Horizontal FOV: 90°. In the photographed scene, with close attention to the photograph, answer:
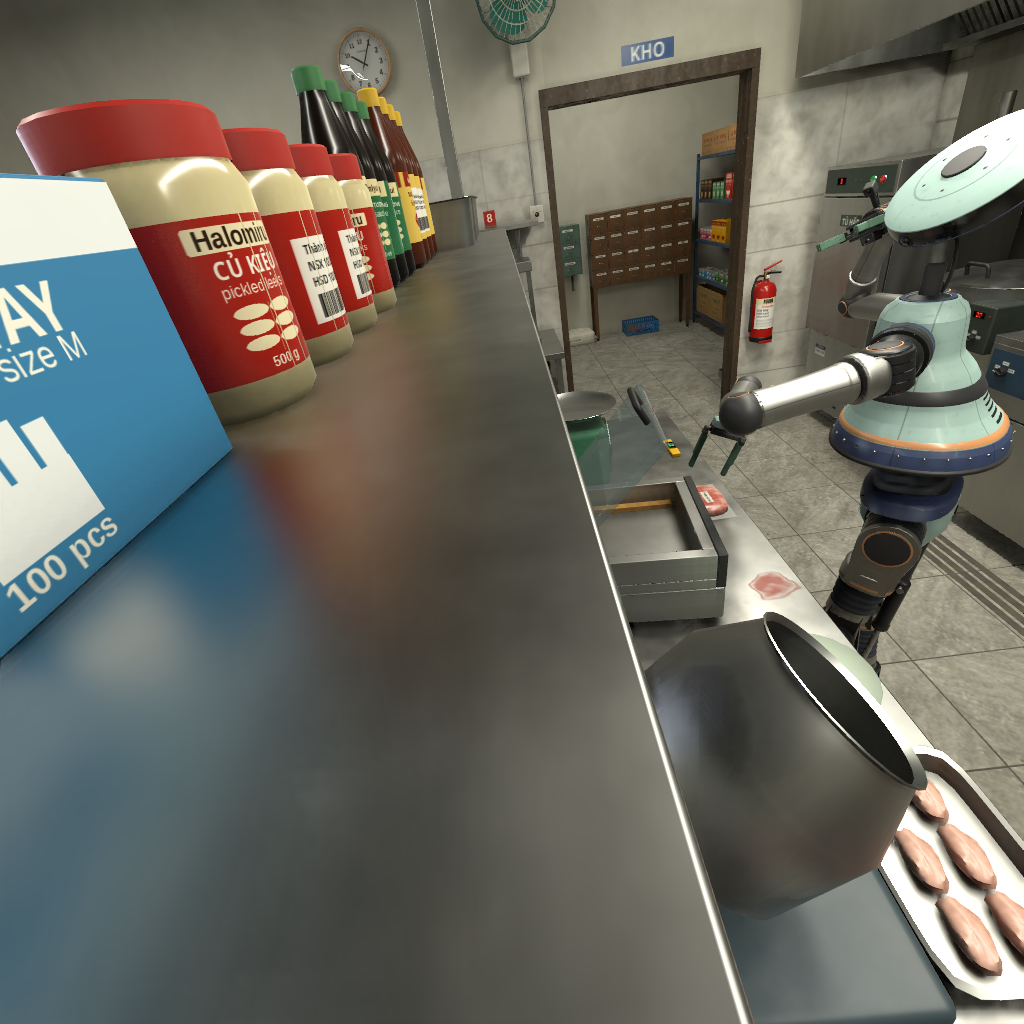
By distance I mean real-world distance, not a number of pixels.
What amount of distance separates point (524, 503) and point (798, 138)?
415.8cm

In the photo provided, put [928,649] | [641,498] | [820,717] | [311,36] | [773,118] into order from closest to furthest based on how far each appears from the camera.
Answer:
1. [820,717]
2. [641,498]
3. [928,649]
4. [311,36]
5. [773,118]

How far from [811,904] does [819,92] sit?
4.10 m

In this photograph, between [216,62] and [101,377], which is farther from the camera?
[216,62]

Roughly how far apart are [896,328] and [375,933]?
4.480 ft

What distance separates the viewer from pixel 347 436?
236 millimetres

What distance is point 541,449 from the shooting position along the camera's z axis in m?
0.19

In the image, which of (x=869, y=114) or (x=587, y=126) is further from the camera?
(x=587, y=126)

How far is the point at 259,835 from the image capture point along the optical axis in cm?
8.3

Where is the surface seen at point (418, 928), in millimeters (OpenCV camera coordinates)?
(-13, 56, 69)

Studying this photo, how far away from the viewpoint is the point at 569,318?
21.754 feet

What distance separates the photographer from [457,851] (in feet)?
0.25

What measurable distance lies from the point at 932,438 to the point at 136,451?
1.39m

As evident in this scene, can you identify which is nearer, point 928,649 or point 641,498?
point 641,498

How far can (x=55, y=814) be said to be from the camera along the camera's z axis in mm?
92

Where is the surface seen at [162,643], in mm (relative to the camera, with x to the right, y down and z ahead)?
(-88, 33, 129)

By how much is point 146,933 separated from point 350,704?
1.64 inches

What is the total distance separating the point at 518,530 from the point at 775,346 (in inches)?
170.23

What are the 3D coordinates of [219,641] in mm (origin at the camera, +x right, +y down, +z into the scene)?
(-72, 32, 126)

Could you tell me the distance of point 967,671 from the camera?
1.84 metres

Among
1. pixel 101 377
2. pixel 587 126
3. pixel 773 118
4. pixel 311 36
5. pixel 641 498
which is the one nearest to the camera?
pixel 101 377

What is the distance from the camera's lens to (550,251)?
3.44 metres

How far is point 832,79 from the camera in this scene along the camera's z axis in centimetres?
301.5
